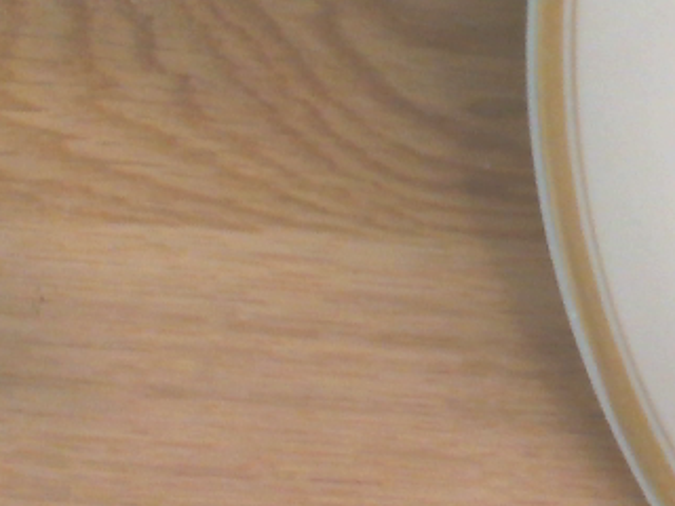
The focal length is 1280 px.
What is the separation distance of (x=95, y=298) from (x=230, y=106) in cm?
3.7

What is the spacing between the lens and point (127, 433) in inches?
8.05

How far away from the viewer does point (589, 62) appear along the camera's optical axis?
6.97 inches

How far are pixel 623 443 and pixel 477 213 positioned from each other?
1.70 inches

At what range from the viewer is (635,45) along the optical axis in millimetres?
178

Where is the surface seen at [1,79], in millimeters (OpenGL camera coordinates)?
(-54, 28, -205)

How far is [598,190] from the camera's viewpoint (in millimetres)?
177

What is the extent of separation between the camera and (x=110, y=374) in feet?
0.671

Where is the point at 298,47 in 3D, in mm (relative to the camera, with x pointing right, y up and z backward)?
(-6, 33, -203)

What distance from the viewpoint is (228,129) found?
204 millimetres

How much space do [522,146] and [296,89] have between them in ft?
0.122

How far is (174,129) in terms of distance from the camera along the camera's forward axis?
0.204m

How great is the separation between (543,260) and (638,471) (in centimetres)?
3.8

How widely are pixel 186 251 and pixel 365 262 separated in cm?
2.9

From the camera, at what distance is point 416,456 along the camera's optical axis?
203 millimetres

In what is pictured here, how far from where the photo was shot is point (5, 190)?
20.5 centimetres

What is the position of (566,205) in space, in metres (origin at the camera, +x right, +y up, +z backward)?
(0.032, 0.007, -0.178)

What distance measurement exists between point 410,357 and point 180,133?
0.167ft
